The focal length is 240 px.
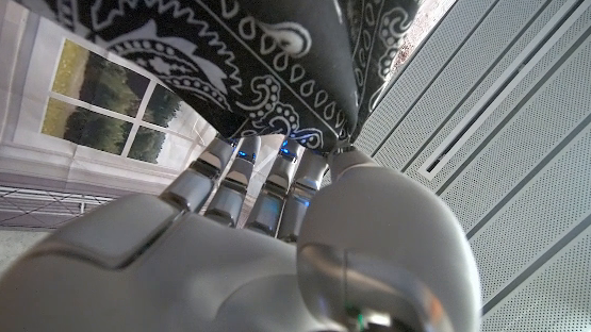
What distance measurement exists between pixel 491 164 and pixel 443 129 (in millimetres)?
244

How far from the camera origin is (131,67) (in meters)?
0.403

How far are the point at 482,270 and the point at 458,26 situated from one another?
3.578 feet

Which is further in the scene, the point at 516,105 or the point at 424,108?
the point at 424,108

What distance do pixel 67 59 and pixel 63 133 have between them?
0.124 metres

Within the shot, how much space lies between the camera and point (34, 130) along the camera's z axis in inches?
14.87

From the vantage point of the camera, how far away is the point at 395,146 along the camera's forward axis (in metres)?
1.330

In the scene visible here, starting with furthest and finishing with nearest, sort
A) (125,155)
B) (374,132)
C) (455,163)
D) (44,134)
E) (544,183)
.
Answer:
(374,132)
(455,163)
(544,183)
(125,155)
(44,134)

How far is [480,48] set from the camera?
47.90 inches

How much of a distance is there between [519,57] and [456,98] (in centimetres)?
26.2

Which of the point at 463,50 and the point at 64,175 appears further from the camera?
the point at 463,50

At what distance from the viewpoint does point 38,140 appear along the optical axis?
38.8cm

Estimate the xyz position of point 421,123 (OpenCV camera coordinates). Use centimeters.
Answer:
(65.3, -20.1, 128.4)

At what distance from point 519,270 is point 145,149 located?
1.314 metres

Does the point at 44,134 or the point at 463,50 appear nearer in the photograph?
the point at 44,134

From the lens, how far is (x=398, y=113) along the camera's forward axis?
132.5 centimetres

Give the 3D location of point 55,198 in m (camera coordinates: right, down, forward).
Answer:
(-0.469, 0.059, 0.437)

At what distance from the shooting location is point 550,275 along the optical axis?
2.911 ft

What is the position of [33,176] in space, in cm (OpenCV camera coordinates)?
(-47.6, 1.7, 40.5)

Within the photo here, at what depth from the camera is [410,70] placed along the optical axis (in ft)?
4.400

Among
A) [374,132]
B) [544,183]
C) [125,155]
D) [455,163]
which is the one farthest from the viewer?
[374,132]

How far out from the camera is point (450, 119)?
3.972ft

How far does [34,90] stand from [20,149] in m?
0.106
